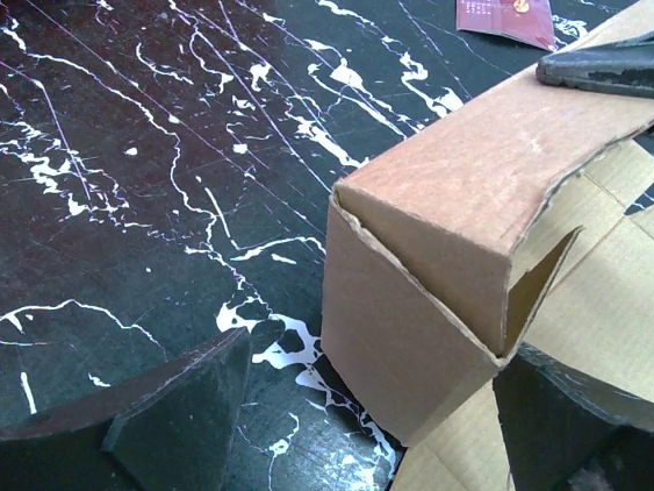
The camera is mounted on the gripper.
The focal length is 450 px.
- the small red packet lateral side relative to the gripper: right
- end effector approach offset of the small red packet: 10 inches
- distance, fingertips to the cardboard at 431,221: 3 inches
